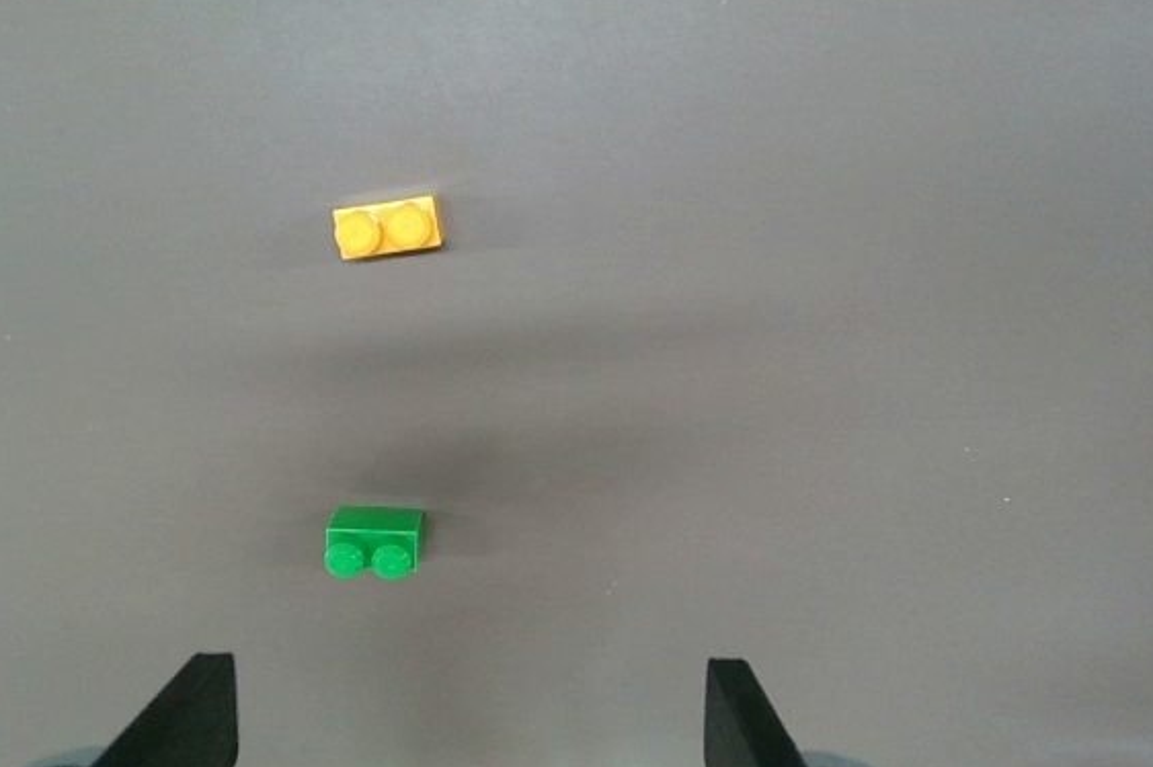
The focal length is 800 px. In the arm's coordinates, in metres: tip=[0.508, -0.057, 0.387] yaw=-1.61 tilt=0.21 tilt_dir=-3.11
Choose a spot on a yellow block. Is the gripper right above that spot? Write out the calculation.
Yellow block: pixel (392, 226)
Where the gripper would land: (499, 297)
Offset right in the picture ≈ -0.063 m
Offset up in the picture ≈ 0.054 m
Picture right, in the arm's axes = (cos(yaw), sin(yaw)) = (cos(-1.61), sin(-1.61)) = (-0.039, -0.999)
Picture up, in the arm's axes = (-sin(yaw), cos(yaw)) = (0.999, -0.039)
Move = offset right · picture right + offset up · picture up = -0.063 · (-0.039, -0.999) + 0.054 · (0.999, -0.039) = (0.056, 0.061) m
Target = tip + move = (0.508, -0.057) + (0.056, 0.061) = (0.564, 0.004) m
Distance to move = √(0.056² + 0.061²) = 0.083 m
Lined up (within 0.02 m)? 0.083 ≥ 0.02, so no
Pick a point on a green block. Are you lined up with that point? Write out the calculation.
Green block: pixel (376, 538)
Where the gripper would land: (499, 297)
Offset right in the picture ≈ -0.088 m
Offset up in the picture ≈ -0.155 m
Picture right, in the arm's axes = (cos(yaw), sin(yaw)) = (cos(-1.61), sin(-1.61)) = (-0.039, -0.999)
Picture up, in the arm's axes = (-sin(yaw), cos(yaw)) = (0.999, -0.039)
Move = offset right · picture right + offset up · picture up = -0.088 · (-0.039, -0.999) + (-0.155) · (0.999, -0.039) = (-0.151, 0.094) m
Target = tip + move = (0.508, -0.057) + (-0.151, 0.094) = (0.357, 0.037) m
Distance to move = √((-0.151)² + 0.094²) = 0.178 m
Lined up (within 0.02 m)? 0.178 ≥ 0.02, so no
